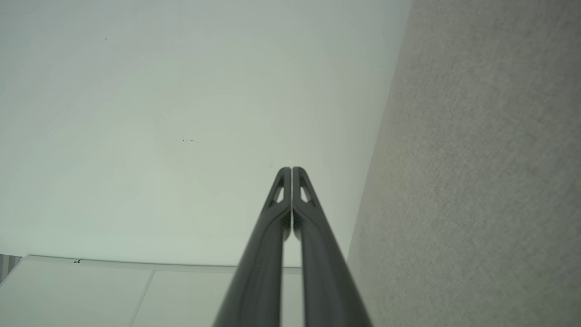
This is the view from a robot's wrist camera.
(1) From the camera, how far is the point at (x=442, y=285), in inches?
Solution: 7.6
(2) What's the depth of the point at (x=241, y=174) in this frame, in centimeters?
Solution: 58.4
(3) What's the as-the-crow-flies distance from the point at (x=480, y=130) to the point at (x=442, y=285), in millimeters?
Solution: 140
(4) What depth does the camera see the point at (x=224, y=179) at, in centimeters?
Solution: 58.9
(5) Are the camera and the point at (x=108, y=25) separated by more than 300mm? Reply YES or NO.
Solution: YES
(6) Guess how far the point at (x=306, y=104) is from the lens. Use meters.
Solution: 0.492
